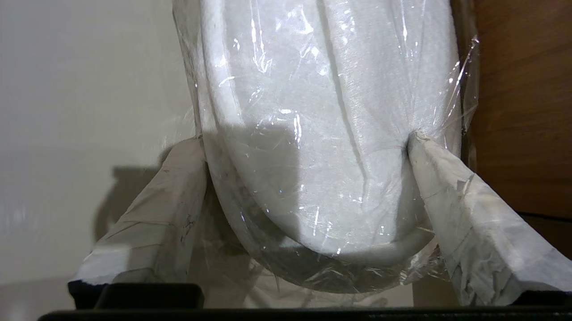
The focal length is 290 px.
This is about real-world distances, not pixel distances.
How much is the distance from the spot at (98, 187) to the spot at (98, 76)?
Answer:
Approximately 0.128 metres.
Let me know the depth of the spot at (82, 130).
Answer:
Approximately 0.153 metres.
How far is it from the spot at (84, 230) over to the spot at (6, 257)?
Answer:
Approximately 0.068 metres.
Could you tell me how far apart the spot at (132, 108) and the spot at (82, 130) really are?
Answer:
Approximately 0.028 metres.
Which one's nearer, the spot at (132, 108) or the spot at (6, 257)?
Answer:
The spot at (132, 108).
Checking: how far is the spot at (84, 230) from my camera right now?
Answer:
Approximately 0.265 metres.
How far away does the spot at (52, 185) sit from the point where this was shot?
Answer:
Approximately 0.238 metres.
